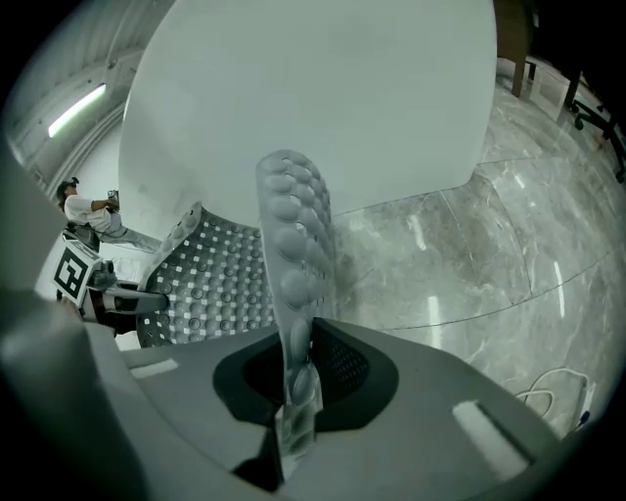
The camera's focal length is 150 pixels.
**Question:** The point at (433, 181) — depth?
**Answer:** 298 mm, roughly.

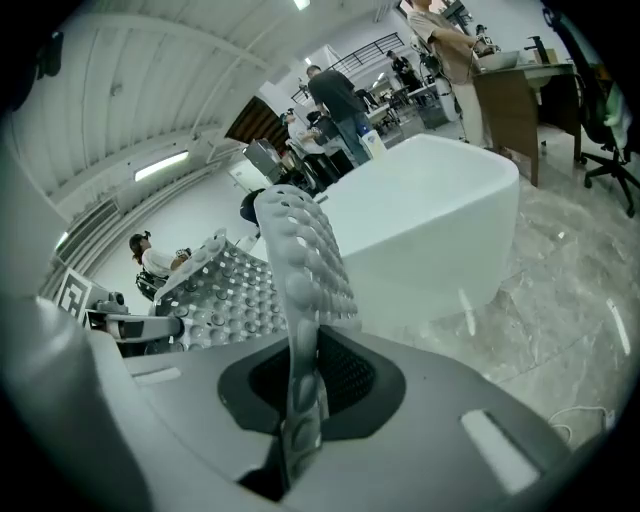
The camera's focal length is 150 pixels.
**Question:** The point at (416, 291) — depth?
**Answer:** 459 mm, roughly.

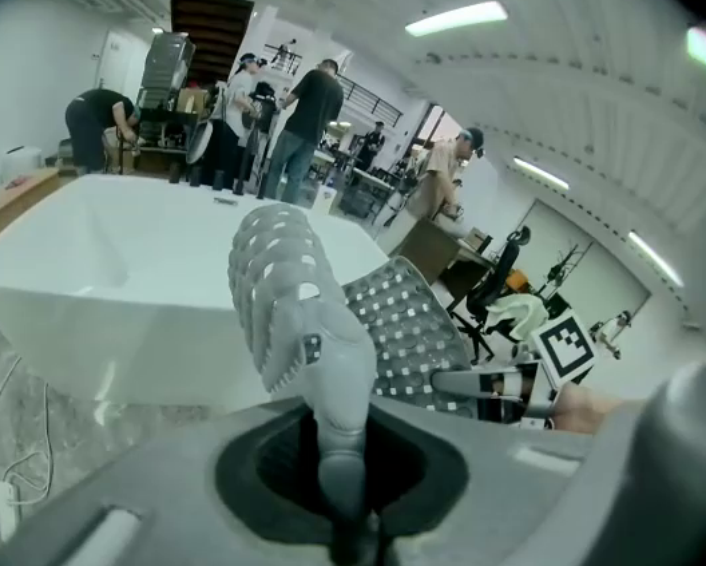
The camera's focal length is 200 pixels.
**Question:** The point at (437, 159) — depth?
**Answer:** 1463 mm, roughly.

